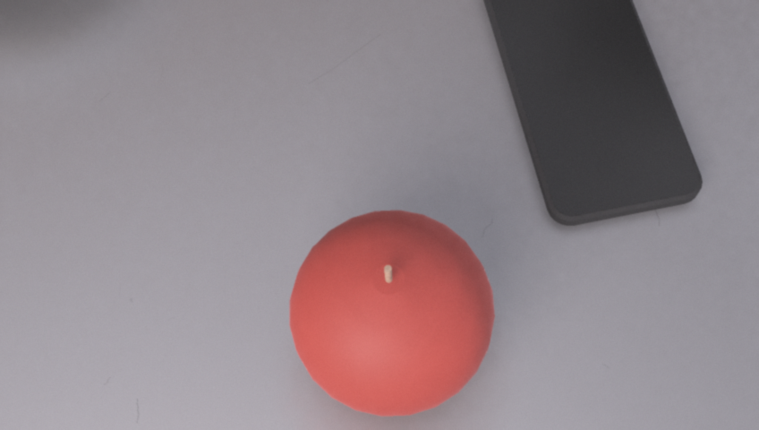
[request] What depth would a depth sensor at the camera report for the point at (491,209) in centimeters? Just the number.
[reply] 39.2
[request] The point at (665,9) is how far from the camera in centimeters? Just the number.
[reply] 43.3
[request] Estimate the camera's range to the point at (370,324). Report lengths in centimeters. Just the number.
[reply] 30.0
